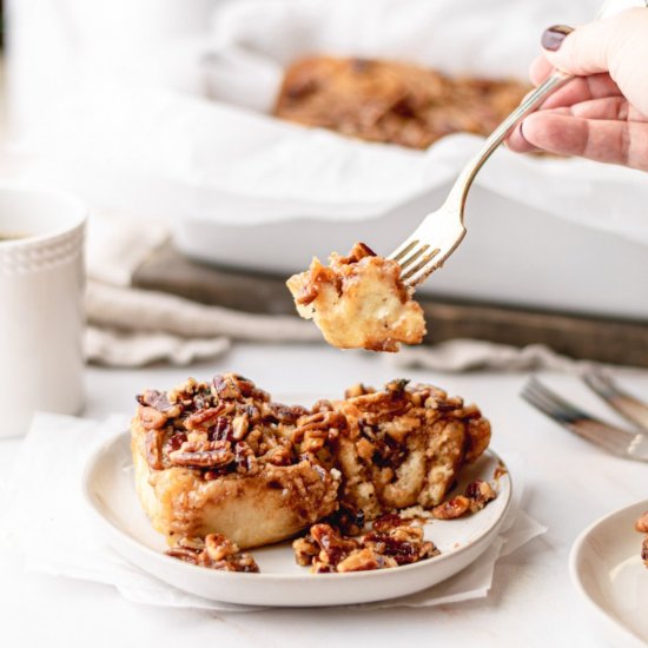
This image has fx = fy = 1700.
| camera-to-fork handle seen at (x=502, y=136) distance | 0.70 meters. |
